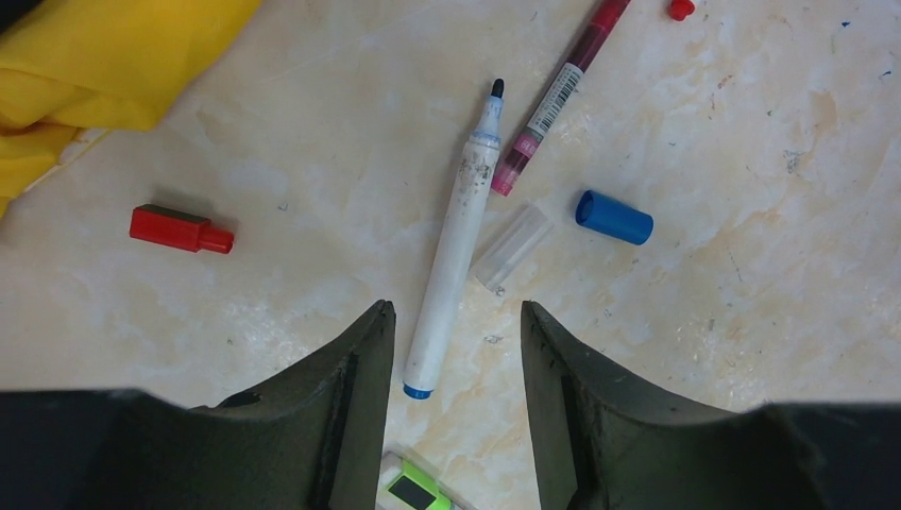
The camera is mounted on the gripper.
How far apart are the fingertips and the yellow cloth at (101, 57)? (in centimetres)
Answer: 13 centimetres
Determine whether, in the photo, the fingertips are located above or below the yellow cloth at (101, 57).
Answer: below
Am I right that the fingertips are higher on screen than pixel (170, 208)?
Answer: no
